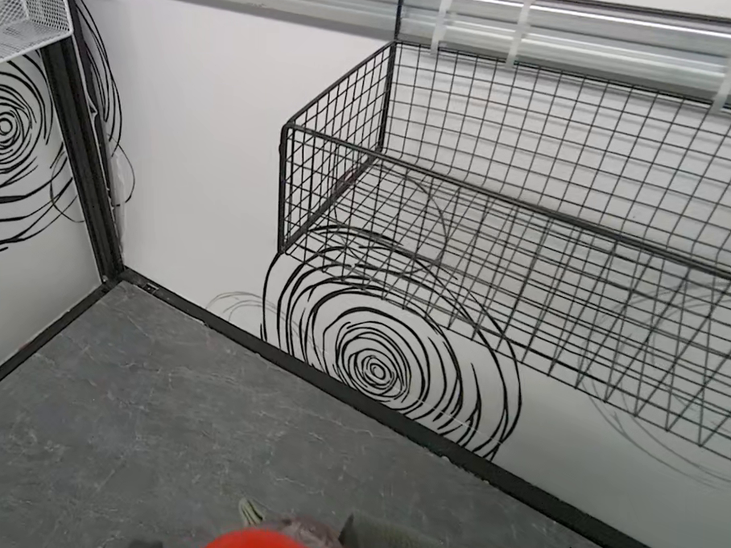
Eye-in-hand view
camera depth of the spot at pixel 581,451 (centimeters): 58.5
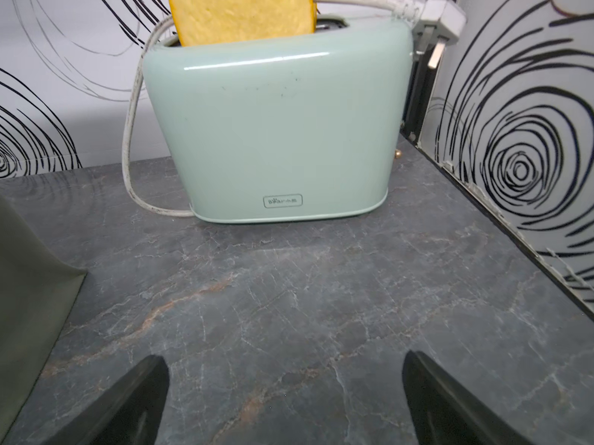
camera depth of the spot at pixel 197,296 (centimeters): 22.6
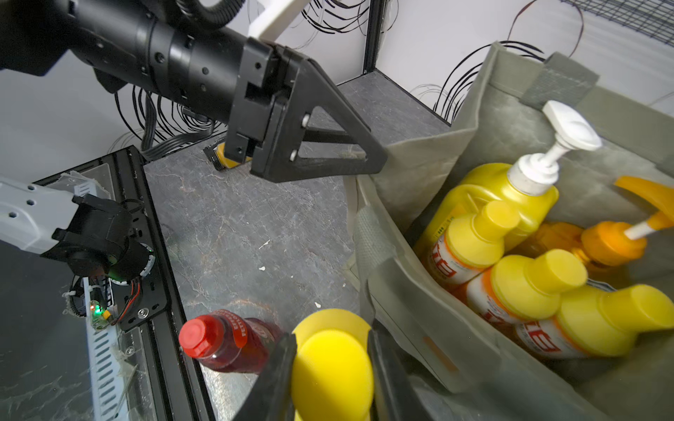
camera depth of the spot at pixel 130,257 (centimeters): 37.2
